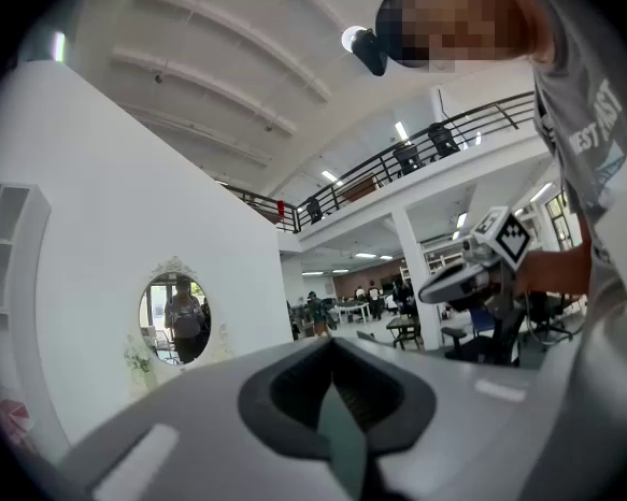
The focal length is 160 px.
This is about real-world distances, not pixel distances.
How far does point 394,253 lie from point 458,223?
2840 mm

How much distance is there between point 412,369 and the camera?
56 millimetres

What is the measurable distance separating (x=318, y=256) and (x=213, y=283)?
14.150 feet

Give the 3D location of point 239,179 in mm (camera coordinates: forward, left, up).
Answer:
(6059, 3021, 2899)

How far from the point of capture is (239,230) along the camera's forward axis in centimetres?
141.8

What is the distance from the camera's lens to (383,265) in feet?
20.632

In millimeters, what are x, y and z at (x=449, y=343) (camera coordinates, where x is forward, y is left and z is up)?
(1957, -2272, -1574)

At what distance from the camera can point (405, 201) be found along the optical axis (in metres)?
2.601

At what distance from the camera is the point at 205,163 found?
499.0 centimetres

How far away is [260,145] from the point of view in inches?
194.01

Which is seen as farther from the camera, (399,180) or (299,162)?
(299,162)

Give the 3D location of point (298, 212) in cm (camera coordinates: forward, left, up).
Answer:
(468.0, 44.5, 111.8)

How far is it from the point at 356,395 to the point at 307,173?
20.441 ft

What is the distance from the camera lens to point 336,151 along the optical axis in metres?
4.824

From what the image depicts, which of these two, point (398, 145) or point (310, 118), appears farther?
point (310, 118)

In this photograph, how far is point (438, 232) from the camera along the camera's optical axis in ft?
13.668

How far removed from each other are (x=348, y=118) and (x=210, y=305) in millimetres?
5181

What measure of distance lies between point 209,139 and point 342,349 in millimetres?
6392

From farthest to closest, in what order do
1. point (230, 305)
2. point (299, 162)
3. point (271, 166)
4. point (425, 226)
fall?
point (271, 166)
point (299, 162)
point (425, 226)
point (230, 305)

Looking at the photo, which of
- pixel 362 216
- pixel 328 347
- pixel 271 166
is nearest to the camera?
pixel 328 347

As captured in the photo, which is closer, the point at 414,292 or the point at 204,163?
the point at 414,292

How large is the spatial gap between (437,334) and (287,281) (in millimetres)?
3942

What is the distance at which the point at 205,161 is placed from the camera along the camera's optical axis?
4.907 meters
